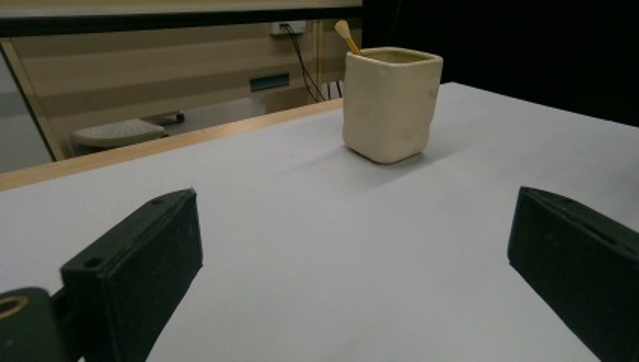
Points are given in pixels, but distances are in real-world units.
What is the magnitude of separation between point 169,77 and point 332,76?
773 mm

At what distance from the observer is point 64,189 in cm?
31.1

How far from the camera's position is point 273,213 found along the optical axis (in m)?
0.285

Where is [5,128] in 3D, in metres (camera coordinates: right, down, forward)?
(-1.024, -0.170, 1.058)

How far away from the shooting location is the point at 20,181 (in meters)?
0.359

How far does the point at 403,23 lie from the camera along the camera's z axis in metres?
1.332

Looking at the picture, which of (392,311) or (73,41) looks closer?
(392,311)

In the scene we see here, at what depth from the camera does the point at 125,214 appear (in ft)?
0.916

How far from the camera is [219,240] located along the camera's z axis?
0.254 metres

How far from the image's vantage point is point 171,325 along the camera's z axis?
190mm

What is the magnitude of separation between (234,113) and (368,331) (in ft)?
7.134

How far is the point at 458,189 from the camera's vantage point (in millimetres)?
321

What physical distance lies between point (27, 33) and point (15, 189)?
72.7 centimetres

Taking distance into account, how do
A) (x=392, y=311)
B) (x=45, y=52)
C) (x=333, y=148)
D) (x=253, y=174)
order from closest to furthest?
(x=392, y=311), (x=253, y=174), (x=333, y=148), (x=45, y=52)

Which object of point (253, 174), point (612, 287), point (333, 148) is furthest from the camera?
point (333, 148)

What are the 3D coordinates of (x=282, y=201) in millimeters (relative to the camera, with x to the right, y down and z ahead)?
(-34, 18, 300)

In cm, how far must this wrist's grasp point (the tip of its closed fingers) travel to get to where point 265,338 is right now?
11.4

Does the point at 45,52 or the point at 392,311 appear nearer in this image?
the point at 392,311

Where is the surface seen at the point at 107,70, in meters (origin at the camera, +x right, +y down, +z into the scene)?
(-0.772, -0.404, 1.180)

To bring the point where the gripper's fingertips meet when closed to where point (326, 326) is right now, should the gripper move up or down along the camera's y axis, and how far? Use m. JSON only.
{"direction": "down", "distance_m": 0.077}

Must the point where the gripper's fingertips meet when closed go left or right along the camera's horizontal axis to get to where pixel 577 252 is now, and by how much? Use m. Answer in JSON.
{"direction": "right", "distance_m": 0.047}

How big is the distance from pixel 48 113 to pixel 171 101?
0.410 meters

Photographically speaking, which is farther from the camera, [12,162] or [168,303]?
[12,162]

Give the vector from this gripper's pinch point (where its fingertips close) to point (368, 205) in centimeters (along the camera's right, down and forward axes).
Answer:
(3.4, 1.5, 18.1)

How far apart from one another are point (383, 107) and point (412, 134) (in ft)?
0.164

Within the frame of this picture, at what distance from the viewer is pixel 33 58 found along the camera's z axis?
1043mm

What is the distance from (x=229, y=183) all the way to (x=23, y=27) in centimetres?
85.0
